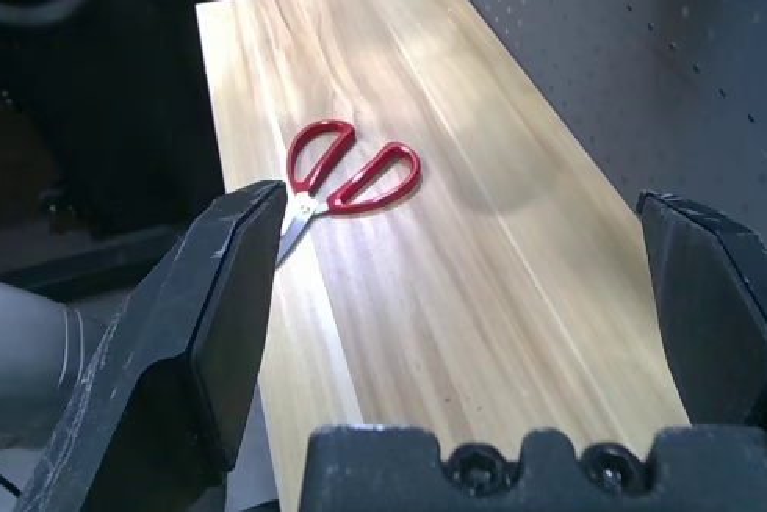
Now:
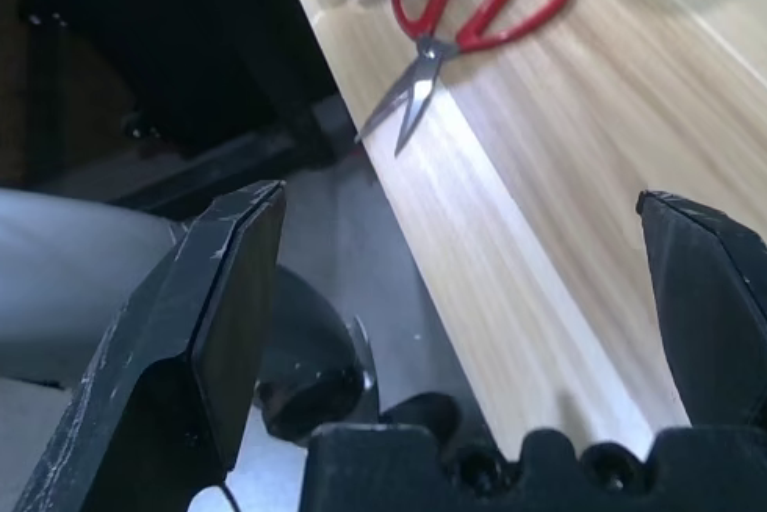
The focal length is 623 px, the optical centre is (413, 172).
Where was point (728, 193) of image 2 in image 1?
[485, 348]
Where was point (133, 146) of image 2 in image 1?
[46, 219]
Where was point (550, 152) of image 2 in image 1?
[372, 299]
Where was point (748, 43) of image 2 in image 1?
[528, 241]
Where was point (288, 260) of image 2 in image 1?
hidden
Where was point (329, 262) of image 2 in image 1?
hidden
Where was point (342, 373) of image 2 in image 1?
hidden
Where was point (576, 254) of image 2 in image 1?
[371, 378]
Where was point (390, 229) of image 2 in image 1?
hidden
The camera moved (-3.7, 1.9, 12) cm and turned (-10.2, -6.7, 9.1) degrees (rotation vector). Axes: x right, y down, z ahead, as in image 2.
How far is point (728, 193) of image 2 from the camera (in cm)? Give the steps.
Same point in image 1: (485, 348)
Lens distortion: small
Without the rotation = (485, 348) rotated by (10.2, 6.7, -9.1) degrees = (575, 217)
Parallax in x = 575 - 728 = -153 px
Pixels from centre = 575 - 413 = 162 px
Depth = (focal length * move right - pixels from centre * move ahead) / parallax = (623 * (-3.7) - 162 * 12) / (-153) = (-2305.1 - 1944) / (-153) = -4249.1 / (-153) = 27.8 cm
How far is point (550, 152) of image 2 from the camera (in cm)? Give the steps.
Same point in image 1: (372, 299)
Lens distortion: small
Without the rotation = (372, 299) rotated by (10.2, 6.7, -9.1) degrees = (456, 186)
Parallax in x = 456 - 550 = -94 px
Pixels from centre = 456 - 413 = 43 px
Depth = (focal length * move right - pixels from centre * move ahead) / parallax = (623 * (-3.7) - 43 * 12) / (-94) = (-2305.1 - 516) / (-94) = -2821.1 / (-94) = 30.0 cm
